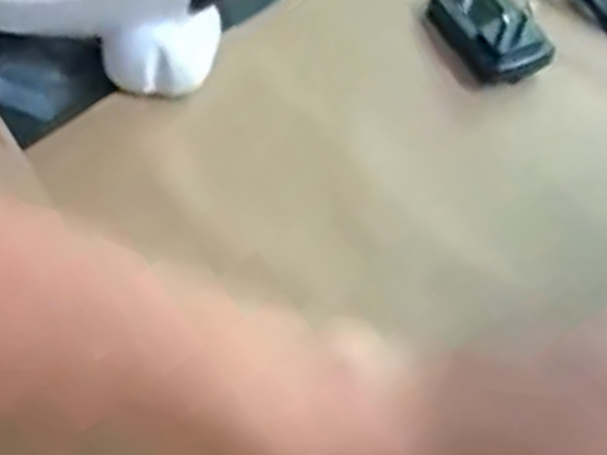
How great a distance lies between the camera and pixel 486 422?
25.2 cm

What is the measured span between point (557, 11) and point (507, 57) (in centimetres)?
6.4

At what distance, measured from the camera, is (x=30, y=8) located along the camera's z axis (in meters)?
0.478

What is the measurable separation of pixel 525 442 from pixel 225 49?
0.325 metres

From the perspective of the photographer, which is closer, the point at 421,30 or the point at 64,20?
the point at 64,20

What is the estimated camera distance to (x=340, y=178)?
0.479 metres

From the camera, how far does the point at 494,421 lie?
0.251 m

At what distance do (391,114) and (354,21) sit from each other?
0.222 ft

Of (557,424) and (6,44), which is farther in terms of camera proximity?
(6,44)

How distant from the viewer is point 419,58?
21.27 inches

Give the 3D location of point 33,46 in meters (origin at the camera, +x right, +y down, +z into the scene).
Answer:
(-0.144, -0.096, 0.505)

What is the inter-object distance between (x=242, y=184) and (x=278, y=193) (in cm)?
1.8

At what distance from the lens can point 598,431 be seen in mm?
242

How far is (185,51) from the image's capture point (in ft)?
1.623

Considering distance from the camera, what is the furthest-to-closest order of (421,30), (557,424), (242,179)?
(421,30) → (242,179) → (557,424)

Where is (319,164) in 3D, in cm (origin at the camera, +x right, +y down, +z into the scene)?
(0.8, -3.1, 48.1)

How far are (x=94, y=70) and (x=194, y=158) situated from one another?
0.285 feet

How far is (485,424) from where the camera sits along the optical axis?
25.2 cm

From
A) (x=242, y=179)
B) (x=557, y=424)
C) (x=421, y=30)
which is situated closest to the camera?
(x=557, y=424)

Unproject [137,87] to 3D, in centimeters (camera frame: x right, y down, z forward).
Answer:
(-8.6, -7.2, 49.4)

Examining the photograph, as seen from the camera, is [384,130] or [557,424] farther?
[384,130]

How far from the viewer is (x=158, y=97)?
0.498 m

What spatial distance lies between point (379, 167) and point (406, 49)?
0.088 metres
